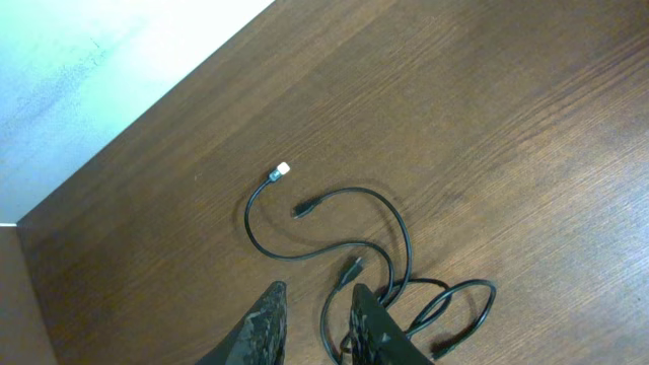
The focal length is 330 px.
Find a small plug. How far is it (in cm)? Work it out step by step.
Location: (352, 272)
Edges: (338, 285), (361, 262)
Apparent span = √((361 - 338)² + (285 - 262)²) = 33 px
True span ≈ 4.2 cm
Distance = focal length · true span / apparent span = 330 · 4.2 / 33 = 42.0 cm
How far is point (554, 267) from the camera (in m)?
0.365
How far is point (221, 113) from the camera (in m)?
0.530
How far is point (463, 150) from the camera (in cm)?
41.4
